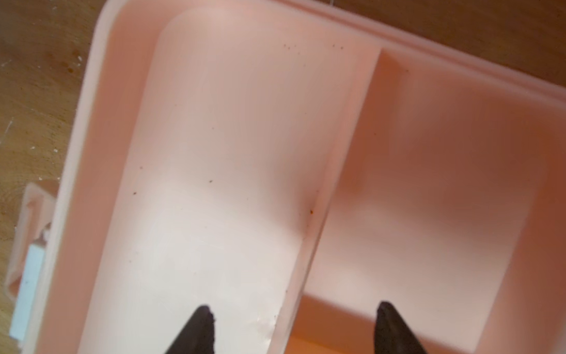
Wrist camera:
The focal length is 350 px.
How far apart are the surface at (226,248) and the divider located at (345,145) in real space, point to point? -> Somewhere around 2.3 inches.
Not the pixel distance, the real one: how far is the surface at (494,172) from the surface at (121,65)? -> The distance is about 5.3 inches.
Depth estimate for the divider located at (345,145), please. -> Depth: 4.8 inches.
